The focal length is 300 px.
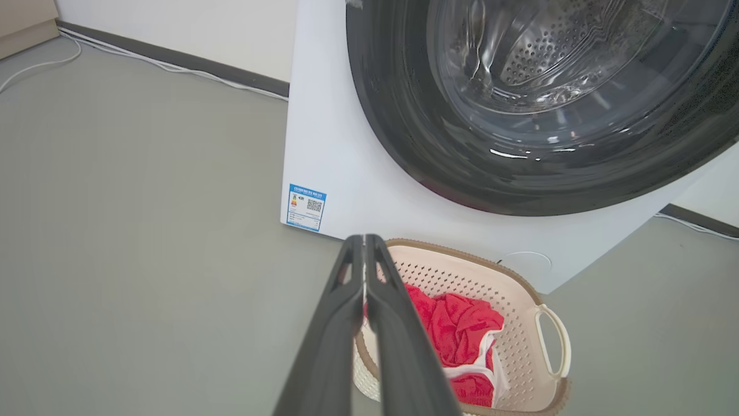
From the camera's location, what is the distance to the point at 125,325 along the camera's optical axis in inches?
17.79

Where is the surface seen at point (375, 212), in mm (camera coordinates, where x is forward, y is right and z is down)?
(595, 10, 9)

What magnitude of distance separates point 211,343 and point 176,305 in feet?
0.299

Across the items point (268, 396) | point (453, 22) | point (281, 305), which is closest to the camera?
point (453, 22)

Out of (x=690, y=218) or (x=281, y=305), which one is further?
(x=690, y=218)

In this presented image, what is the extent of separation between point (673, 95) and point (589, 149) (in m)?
0.108

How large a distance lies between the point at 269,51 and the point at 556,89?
36.10 inches

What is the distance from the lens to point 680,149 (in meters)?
0.381

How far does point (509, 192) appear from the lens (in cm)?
47.0

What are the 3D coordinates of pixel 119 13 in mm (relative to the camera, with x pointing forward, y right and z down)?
(1047, -874, -680)

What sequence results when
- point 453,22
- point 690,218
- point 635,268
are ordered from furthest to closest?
1. point 690,218
2. point 635,268
3. point 453,22

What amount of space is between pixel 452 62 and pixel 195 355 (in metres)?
0.562

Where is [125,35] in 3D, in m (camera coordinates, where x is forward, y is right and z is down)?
(1.038, -0.842, -0.598)

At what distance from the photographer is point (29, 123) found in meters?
0.681

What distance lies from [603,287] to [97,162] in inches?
50.87

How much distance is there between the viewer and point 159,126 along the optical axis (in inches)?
31.38

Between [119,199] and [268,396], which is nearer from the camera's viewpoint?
[268,396]

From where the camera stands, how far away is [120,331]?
44.3cm

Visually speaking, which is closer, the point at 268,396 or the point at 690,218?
the point at 268,396

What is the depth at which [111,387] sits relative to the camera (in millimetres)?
391

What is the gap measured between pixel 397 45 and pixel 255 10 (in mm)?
807

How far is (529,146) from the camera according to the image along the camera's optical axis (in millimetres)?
450

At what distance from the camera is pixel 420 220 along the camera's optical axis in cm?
58.8
